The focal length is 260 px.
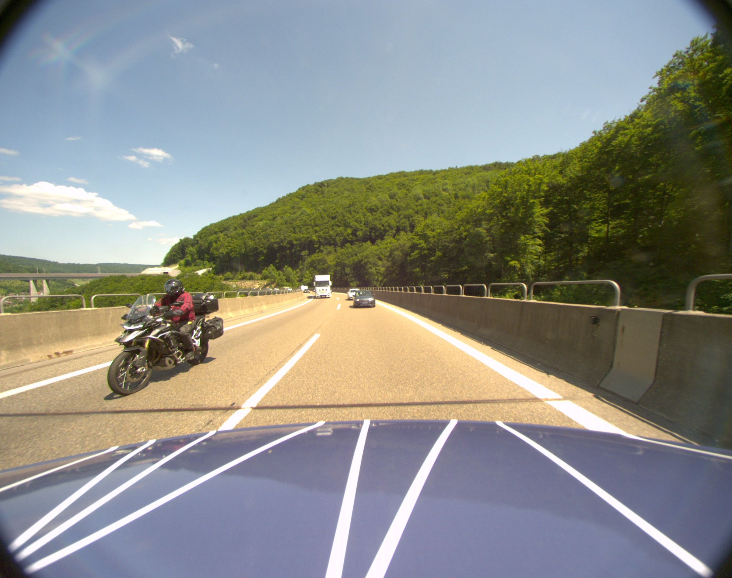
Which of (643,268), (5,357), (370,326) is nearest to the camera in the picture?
(5,357)

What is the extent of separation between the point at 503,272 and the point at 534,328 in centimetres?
6687

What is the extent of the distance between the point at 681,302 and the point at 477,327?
36602 mm

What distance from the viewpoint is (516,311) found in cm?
584

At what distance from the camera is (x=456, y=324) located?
9.24 metres

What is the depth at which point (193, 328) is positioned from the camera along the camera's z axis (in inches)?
203

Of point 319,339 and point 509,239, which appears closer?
point 319,339

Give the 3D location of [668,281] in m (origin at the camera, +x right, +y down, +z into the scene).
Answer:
(41.72, -1.39, 35.65)

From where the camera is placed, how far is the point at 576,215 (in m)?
51.9

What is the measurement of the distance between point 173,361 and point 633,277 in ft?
189

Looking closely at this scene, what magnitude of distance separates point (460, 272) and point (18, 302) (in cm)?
7452

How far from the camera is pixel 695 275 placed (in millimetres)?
34632

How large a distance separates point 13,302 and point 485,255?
2527 inches

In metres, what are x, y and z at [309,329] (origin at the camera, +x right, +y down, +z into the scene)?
(-2.44, 1.58, 10.85)

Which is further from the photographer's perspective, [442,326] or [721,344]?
[442,326]

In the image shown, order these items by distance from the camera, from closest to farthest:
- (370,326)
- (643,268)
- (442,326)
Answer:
(442,326) < (370,326) < (643,268)

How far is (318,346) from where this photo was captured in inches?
297

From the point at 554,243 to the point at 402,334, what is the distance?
2330 inches

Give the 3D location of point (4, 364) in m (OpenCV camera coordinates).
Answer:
(-7.78, 1.56, 5.52)

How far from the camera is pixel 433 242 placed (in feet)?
255

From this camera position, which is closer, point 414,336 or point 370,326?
point 414,336

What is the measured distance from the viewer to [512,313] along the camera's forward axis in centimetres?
595

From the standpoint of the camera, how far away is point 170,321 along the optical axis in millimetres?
4370
